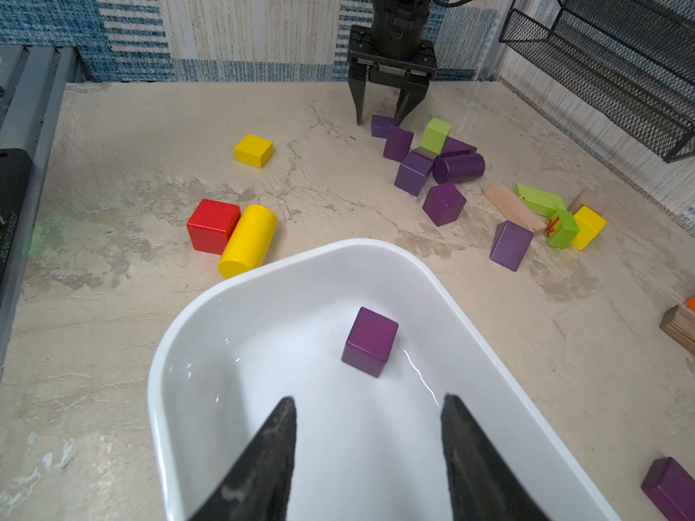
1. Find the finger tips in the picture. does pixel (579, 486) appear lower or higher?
lower
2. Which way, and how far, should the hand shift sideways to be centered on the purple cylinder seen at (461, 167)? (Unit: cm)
10.5 centimetres to the right
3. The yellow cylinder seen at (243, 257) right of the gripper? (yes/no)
no
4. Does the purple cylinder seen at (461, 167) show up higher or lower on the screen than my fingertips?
higher
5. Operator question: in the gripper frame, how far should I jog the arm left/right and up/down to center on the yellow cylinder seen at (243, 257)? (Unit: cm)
9.6 centimetres to the left; 2.7 centimetres down
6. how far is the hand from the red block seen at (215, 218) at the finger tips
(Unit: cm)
20.8 centimetres
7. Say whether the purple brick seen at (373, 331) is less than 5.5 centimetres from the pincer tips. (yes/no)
no
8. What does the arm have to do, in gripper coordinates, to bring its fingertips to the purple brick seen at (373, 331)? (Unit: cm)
0.1 centimetres to the right; 5.9 centimetres down; 10.3 centimetres forward
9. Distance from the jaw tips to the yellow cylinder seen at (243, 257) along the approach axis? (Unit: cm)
14.0 centimetres
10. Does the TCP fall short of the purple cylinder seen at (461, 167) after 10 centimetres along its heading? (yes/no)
yes
